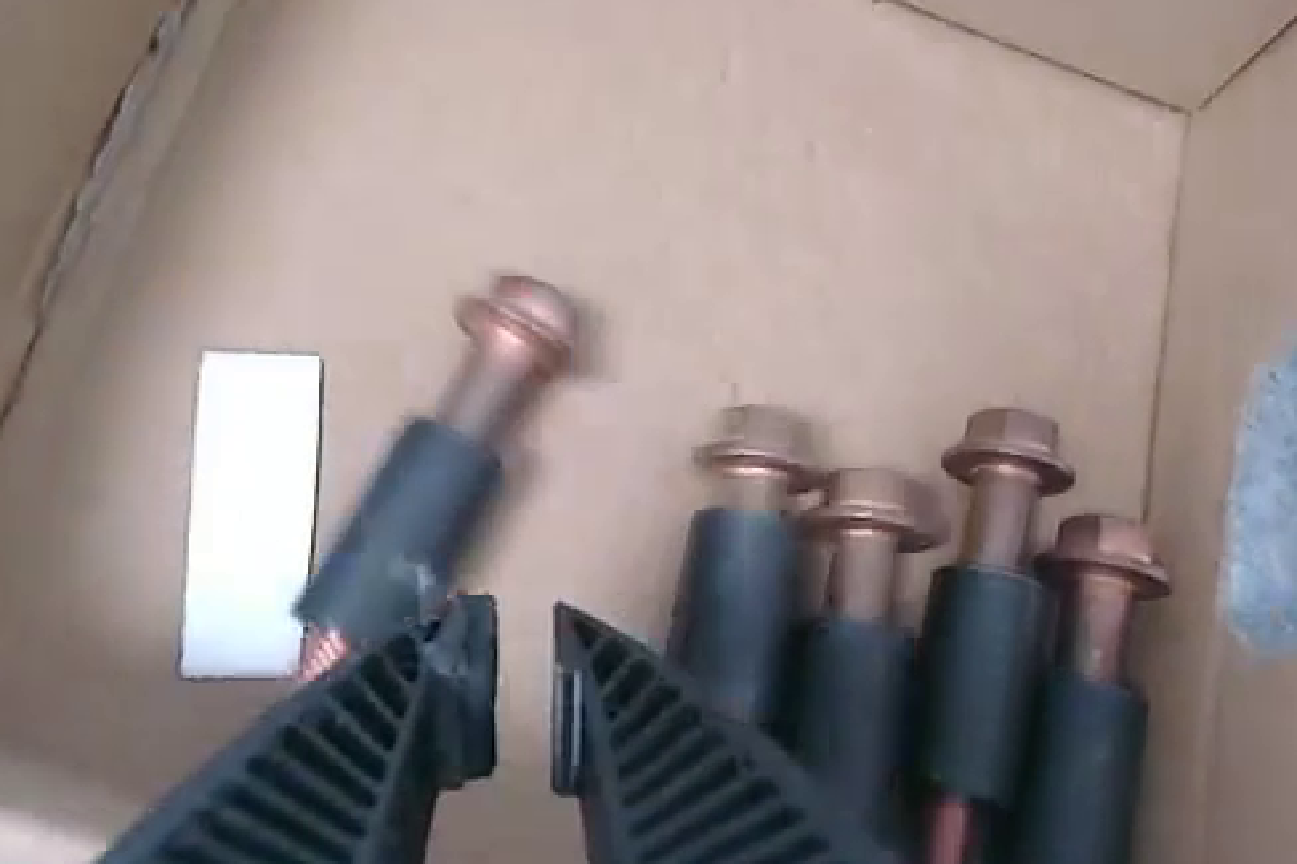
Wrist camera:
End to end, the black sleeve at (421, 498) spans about 3.4 cm.
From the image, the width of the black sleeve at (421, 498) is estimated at 1.7 cm.
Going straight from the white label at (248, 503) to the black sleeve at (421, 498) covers 2.8 cm.
